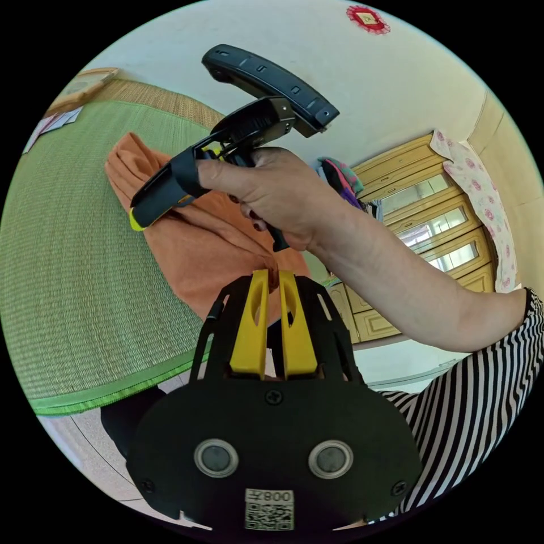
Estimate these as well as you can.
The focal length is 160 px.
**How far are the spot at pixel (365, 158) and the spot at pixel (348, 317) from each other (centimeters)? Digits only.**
209.8

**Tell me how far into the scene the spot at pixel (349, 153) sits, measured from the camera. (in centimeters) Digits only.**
137.6

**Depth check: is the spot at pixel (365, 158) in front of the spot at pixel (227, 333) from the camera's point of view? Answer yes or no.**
no

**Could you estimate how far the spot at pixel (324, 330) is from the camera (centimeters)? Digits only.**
7.8

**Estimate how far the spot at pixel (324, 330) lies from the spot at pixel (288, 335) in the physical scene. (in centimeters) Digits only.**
1.9

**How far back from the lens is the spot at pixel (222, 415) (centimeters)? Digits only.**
4.0

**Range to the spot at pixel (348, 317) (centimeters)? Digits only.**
193.5

